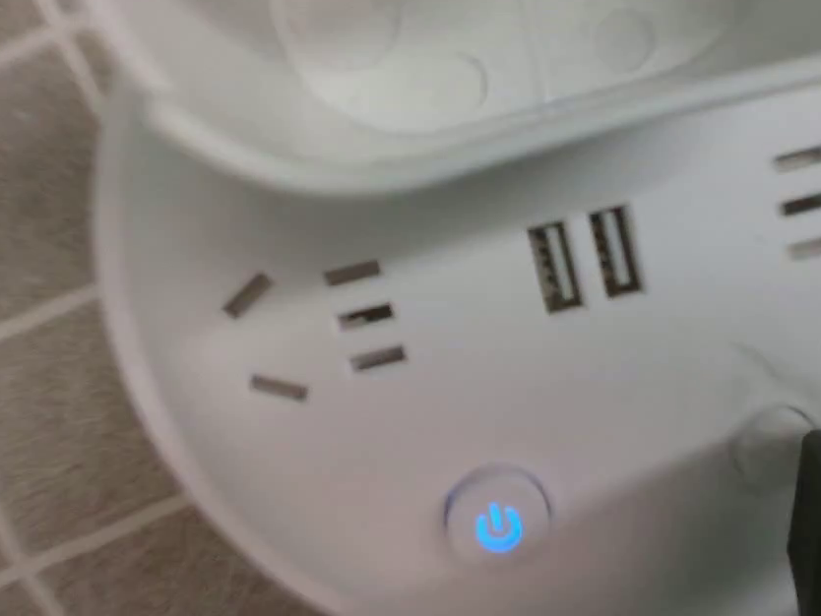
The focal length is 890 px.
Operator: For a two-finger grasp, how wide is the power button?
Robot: 1.5 centimeters
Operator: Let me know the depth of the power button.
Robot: 13.1 centimeters
